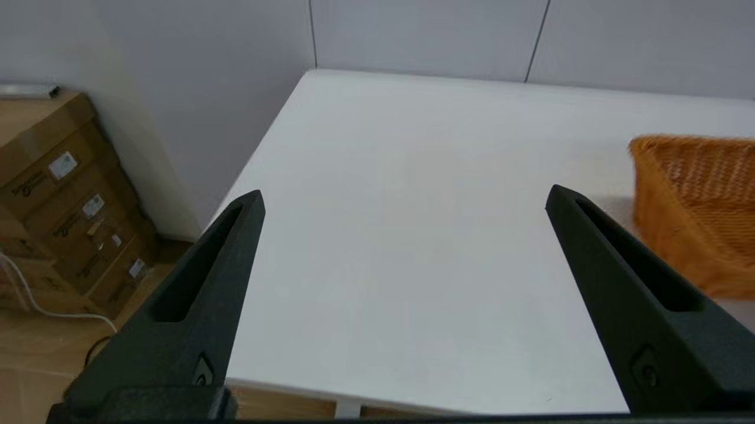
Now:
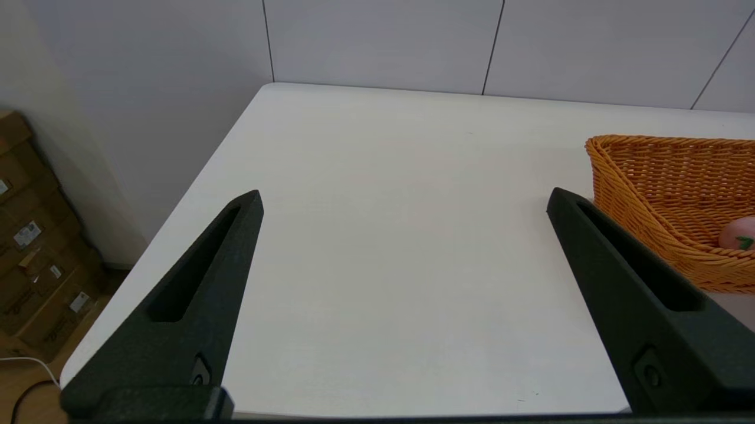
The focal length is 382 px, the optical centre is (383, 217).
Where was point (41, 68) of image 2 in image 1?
[105, 53]
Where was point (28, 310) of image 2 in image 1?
[95, 274]
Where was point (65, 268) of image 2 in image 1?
[124, 237]
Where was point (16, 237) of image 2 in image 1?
[84, 208]
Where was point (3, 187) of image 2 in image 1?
[73, 163]
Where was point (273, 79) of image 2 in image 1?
[316, 62]
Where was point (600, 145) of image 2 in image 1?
[646, 144]
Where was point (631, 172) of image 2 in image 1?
[677, 173]
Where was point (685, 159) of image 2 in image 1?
[739, 161]
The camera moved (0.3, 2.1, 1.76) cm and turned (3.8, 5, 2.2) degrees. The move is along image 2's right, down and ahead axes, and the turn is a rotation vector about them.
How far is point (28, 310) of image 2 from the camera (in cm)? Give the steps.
In image 1: (95, 274)
Lens distortion: small
Without the rotation = (95, 274) rotated by (-3.8, -5, -2.2) degrees = (37, 318)
Shift in x = 37 − 28 = 9 px, too small to triangulate
Depth by eye ≈ 85.1 cm
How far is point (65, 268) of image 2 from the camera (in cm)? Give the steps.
In image 1: (124, 237)
Lens distortion: small
Without the rotation = (124, 237) rotated by (-3.8, -5, -2.2) degrees = (72, 276)
Shift in y = 276 − 268 = 8 px, too small to triangulate
Depth by eye ≈ 92.5 cm
